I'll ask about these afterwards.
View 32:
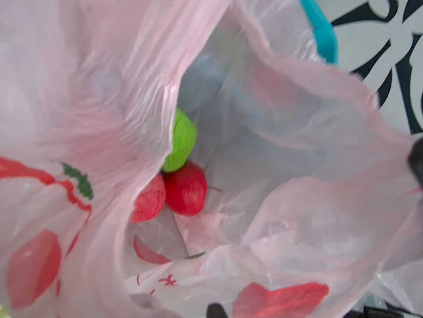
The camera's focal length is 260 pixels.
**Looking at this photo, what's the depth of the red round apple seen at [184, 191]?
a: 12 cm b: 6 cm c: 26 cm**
c

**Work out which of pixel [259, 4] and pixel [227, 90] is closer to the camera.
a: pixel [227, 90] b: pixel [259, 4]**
b

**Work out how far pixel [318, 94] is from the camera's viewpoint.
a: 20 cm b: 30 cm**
a

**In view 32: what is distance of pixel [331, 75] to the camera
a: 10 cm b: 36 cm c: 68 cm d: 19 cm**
d

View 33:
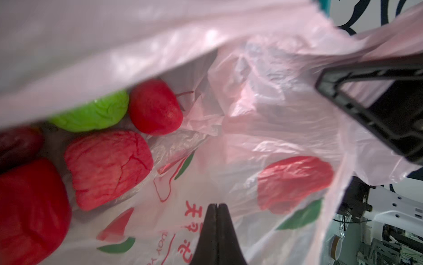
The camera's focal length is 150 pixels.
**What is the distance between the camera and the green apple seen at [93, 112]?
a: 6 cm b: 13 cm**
b

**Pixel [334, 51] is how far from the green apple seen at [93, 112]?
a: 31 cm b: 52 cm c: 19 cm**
c

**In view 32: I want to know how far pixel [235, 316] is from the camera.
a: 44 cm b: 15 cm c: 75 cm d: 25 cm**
b

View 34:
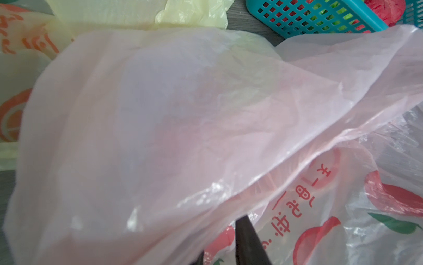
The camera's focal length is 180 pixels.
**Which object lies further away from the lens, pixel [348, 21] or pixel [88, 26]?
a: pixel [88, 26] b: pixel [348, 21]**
b

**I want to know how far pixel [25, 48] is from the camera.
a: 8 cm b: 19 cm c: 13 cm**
c

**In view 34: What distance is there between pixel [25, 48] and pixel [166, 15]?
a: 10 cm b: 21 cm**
a

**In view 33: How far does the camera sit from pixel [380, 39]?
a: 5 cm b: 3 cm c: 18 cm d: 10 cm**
d

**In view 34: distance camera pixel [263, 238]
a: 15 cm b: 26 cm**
a

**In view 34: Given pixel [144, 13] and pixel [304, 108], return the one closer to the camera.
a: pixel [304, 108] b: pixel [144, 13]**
a

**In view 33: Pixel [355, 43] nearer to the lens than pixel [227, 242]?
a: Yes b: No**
b

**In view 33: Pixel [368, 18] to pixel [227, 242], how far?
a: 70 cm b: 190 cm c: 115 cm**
a

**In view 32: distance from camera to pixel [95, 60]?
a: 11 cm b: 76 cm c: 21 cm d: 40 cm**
a

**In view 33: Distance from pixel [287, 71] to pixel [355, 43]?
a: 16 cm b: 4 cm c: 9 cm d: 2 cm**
b

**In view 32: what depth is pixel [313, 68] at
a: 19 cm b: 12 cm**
a

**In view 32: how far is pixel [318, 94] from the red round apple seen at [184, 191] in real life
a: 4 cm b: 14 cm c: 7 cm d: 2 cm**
b

